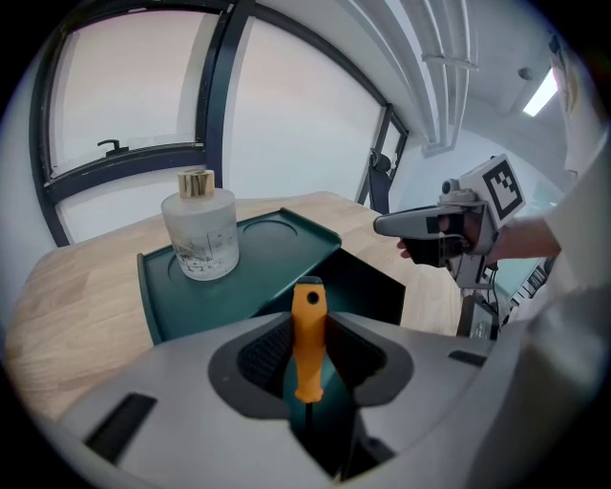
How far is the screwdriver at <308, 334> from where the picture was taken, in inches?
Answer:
roughly 4.1 inches
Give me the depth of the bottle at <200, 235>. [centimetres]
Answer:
roughly 9.7 centimetres
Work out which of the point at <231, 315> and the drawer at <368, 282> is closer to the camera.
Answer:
the point at <231, 315>
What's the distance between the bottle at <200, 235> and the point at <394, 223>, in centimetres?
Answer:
roughly 19.3 centimetres
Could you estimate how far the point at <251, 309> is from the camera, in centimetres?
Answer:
roughly 11.1 centimetres
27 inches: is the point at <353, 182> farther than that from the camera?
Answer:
yes
